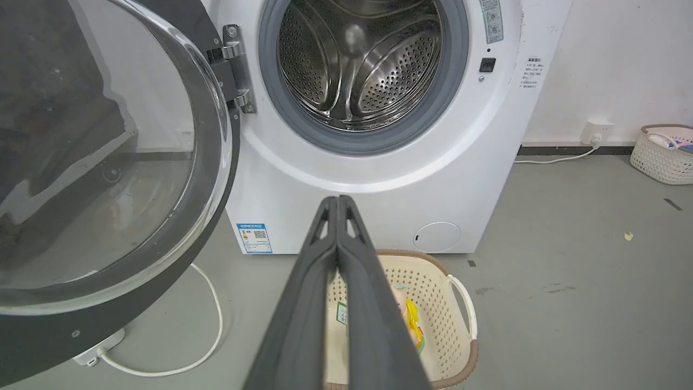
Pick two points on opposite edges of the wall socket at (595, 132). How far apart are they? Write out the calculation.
True size ≈ 10.6 cm
Edges: (582, 131), (609, 134)
Apparent size = √((609 - 582)² + (134 - 131)²) = 27 px
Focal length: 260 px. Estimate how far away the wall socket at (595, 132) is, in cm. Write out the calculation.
Depth = focal length · true size / apparent size = 260 · 10.6 / 27 = 102.1 cm
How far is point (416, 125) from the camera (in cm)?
49.1
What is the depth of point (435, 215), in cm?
60.0
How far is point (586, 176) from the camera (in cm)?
98.2
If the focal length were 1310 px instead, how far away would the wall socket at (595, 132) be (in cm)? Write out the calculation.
Depth = focal length · true size / apparent size = 1310 · 10.6 / 27 = 514.3 cm
